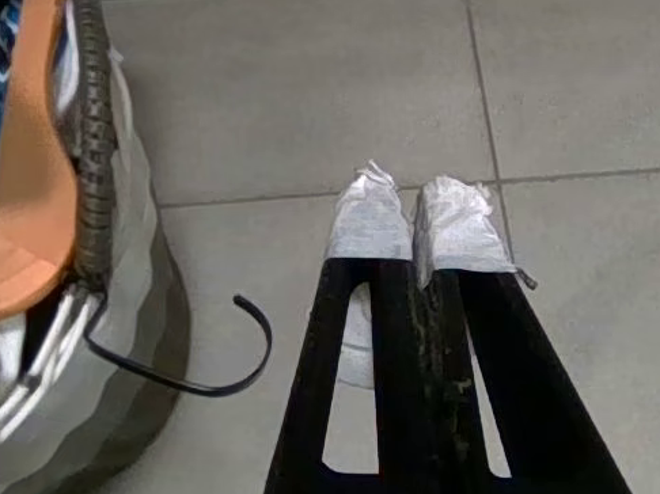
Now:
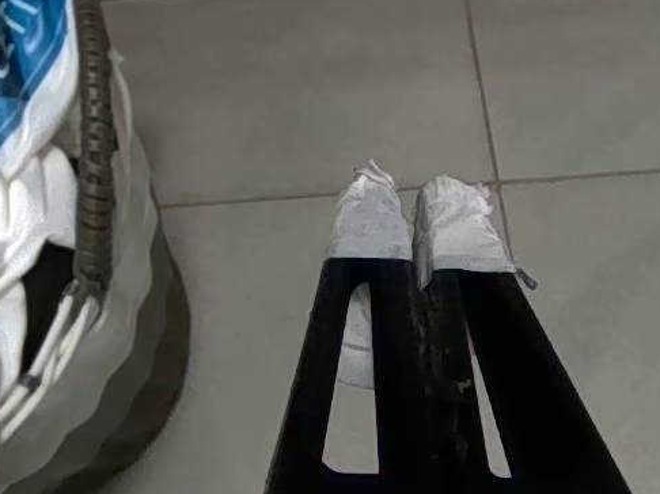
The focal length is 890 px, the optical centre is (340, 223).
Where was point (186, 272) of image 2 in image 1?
[186, 271]
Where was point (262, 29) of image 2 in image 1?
[263, 28]
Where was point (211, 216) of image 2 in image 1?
[211, 215]
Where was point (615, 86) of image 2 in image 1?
[616, 84]
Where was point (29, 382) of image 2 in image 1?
[28, 381]
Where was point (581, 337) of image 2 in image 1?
[582, 336]
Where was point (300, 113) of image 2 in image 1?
[301, 112]
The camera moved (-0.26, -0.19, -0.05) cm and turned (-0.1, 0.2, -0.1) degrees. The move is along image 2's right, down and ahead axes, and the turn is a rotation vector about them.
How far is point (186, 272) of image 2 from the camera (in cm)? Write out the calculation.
Match in image 1: (186, 271)
Lens distortion: small
Without the rotation = (186, 271) rotated by (0.1, -0.2, 0.1) degrees = (183, 269)
Shift in x = 183 - 186 = -3 px, too small to triangulate
Estimated depth: about 75.5 cm
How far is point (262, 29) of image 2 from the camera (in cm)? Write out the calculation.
Match in image 1: (263, 28)
Lens distortion: small
Without the rotation = (263, 28) rotated by (0.1, -0.2, 0.1) degrees = (260, 26)
Shift in y = 26 - 29 = -3 px, too small to triangulate
Estimated depth: about 86.1 cm
